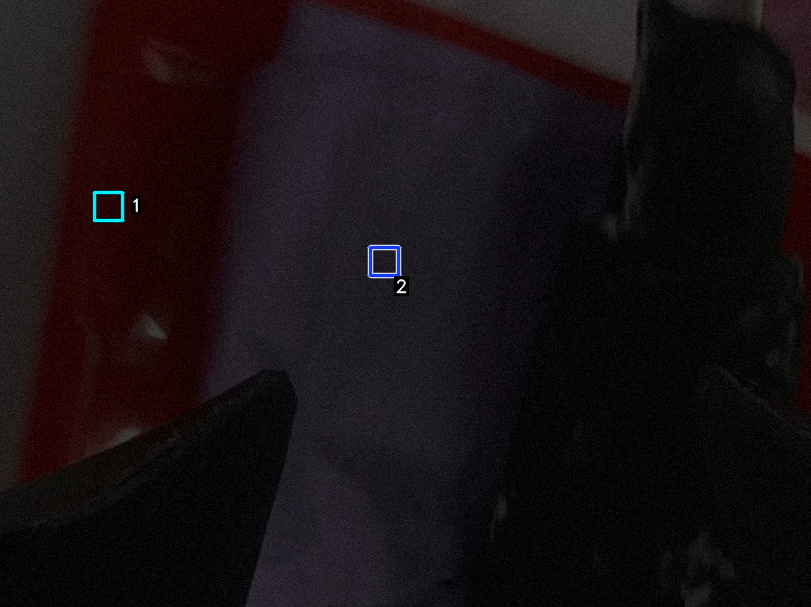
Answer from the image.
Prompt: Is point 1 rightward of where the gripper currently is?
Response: No

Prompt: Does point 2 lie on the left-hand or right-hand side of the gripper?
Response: Left

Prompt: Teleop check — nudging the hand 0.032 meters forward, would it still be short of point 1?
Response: Yes

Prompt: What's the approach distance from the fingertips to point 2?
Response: 0.09 meters

